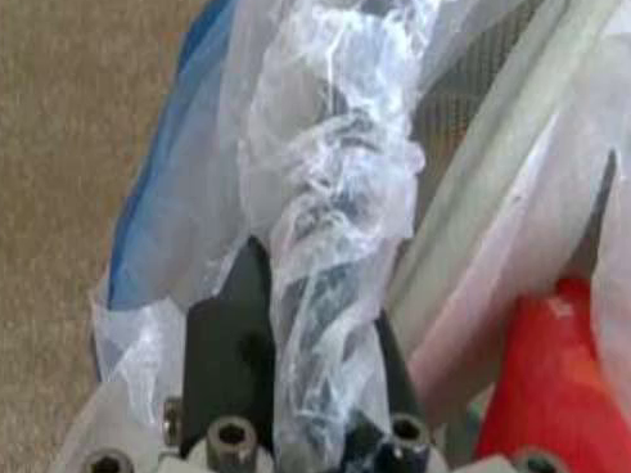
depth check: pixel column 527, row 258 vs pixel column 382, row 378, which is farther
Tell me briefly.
pixel column 527, row 258

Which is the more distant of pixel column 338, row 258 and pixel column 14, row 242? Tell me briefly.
That would be pixel column 14, row 242.

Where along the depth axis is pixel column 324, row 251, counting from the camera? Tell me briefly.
It's about 10.0 cm away.

